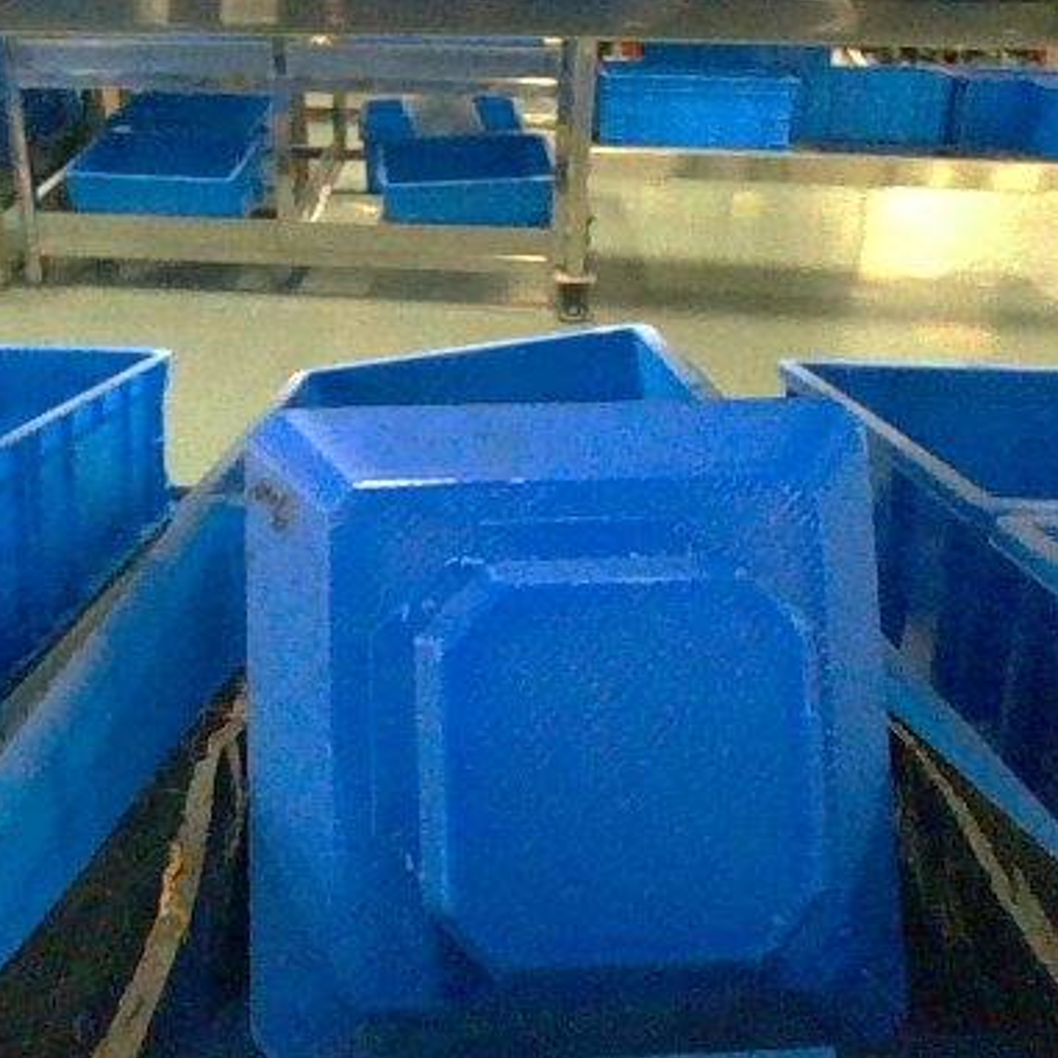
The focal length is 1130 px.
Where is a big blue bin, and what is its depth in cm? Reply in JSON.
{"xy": [512, 859], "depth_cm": 6.7}
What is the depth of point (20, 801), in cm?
33.2
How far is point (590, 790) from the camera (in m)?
0.07
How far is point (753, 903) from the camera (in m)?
0.07
